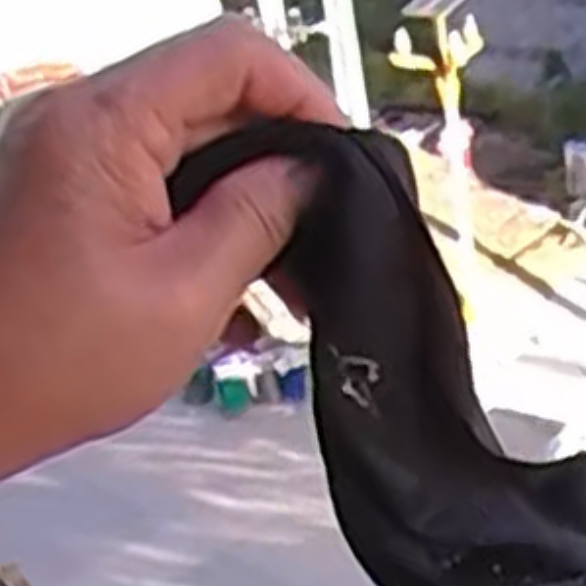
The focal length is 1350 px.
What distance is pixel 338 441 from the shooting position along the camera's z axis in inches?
13.25

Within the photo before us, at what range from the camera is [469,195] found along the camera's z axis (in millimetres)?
330

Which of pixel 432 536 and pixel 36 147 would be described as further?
pixel 432 536

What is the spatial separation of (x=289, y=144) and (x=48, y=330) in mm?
81

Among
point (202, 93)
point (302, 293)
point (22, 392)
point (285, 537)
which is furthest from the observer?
point (285, 537)

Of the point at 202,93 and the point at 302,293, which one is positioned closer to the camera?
the point at 202,93

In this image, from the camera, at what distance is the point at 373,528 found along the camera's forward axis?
34.1cm

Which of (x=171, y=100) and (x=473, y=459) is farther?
(x=473, y=459)

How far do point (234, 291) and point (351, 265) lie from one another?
0.034 meters

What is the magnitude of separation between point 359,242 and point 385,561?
8.2 cm

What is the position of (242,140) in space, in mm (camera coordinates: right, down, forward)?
(-12, -37, 331)

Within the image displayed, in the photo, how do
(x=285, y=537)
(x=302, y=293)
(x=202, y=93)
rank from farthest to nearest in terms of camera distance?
(x=285, y=537) → (x=302, y=293) → (x=202, y=93)

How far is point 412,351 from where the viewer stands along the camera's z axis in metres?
0.343

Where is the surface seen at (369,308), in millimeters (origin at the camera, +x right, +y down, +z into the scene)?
(19, 4, 337)

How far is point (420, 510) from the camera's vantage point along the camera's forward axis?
34.1 centimetres

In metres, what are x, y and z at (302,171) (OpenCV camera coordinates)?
(0.002, -0.030, 0.331)

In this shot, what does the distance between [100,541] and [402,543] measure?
0.201 meters

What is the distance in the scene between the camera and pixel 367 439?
1.097 feet

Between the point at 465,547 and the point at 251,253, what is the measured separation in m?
0.095

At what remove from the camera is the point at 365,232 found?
33.5 centimetres

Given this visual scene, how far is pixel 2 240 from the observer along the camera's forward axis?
0.956ft

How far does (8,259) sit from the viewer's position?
0.934ft

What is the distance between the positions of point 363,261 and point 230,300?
0.124 feet
